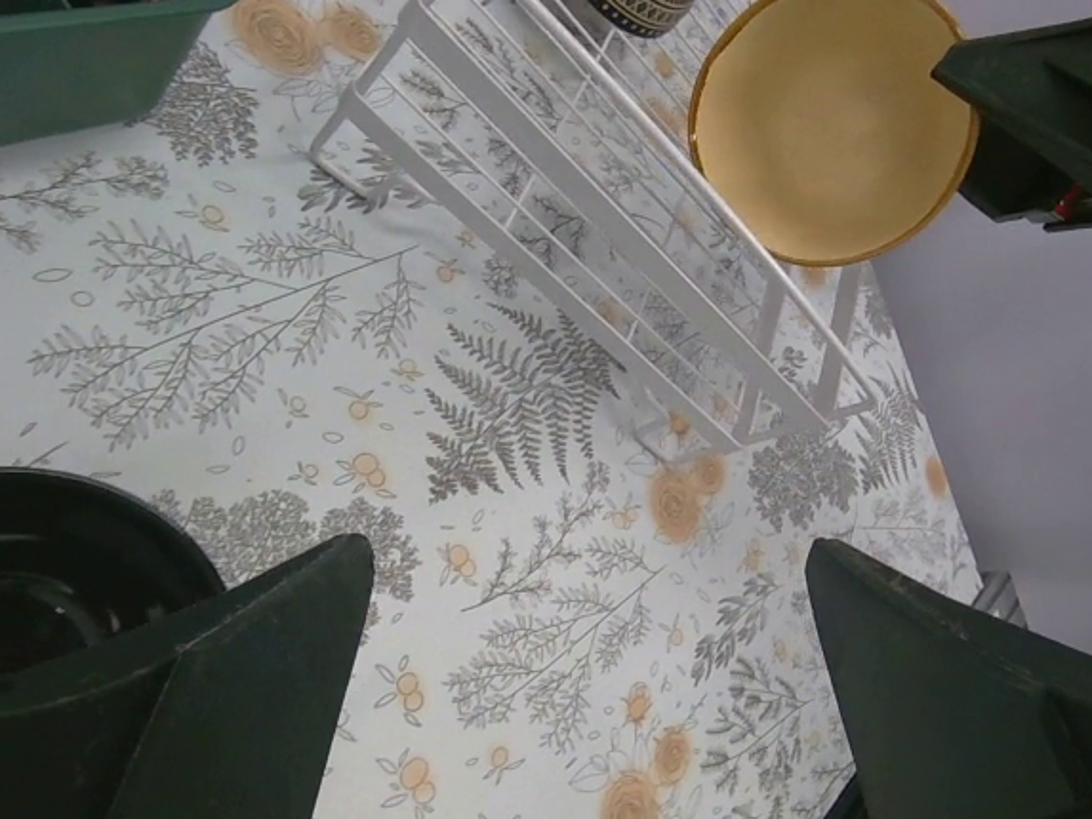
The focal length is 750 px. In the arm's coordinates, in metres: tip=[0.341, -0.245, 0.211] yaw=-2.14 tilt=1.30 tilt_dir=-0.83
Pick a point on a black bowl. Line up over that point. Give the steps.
Black bowl: pixel (96, 566)
Spot straight below the gripper: (257, 627)
Error right in the picture ≈ -0.061 m
Error up in the picture ≈ 0.010 m
Picture right, in the arm's axes = (cos(yaw), sin(yaw)) = (cos(-2.14), sin(-2.14)) = (-0.539, -0.842)
Picture up, in the arm's axes = (-sin(yaw), cos(yaw)) = (0.842, -0.539)
Move = error right · picture right + error up · picture up = -0.061 · (-0.539, -0.842) + 0.010 · (0.842, -0.539) = (0.041, 0.046) m
Goal = tip + move = (0.341, -0.245) + (0.041, 0.046) = (0.382, -0.199) m
Distance to move = √(0.041² + 0.046²) = 0.062 m
Lined up before moving (within 0.02 m)? 0.062 ≥ 0.02, so no
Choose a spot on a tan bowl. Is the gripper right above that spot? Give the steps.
Tan bowl: pixel (828, 138)
Spot straight below the gripper: (257, 627)
Error right in the picture ≈ 0.148 m
Error up in the picture ≈ 0.203 m
Picture right, in the arm's axes = (cos(yaw), sin(yaw)) = (cos(-2.14), sin(-2.14)) = (-0.539, -0.842)
Picture up, in the arm's axes = (-sin(yaw), cos(yaw)) = (0.842, -0.539)
Move = error right · picture right + error up · picture up = 0.148 · (-0.539, -0.842) + 0.203 · (0.842, -0.539) = (0.091, -0.234) m
Goal = tip + move = (0.341, -0.245) + (0.091, -0.234) = (0.432, -0.479) m
Distance to move = √(0.091² + (-0.234)²) = 0.251 m
Lined up (within 0.02 m)? 0.251 ≥ 0.02, so no
